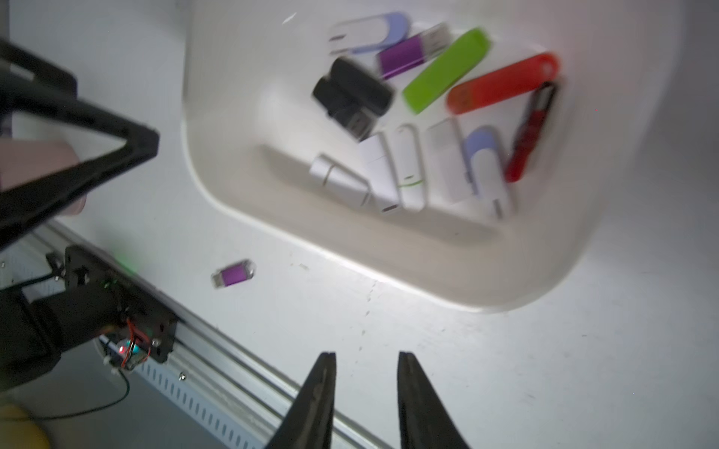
What's the minimum gripper opening that fits around the green drive located at [448, 69]?
About 20mm.
Measure the red drive located at [502, 83] to the green drive located at [448, 69], straight line.
About 35mm.
Could you estimate how far the red drive located at [502, 83] is from the camera?
About 159mm.
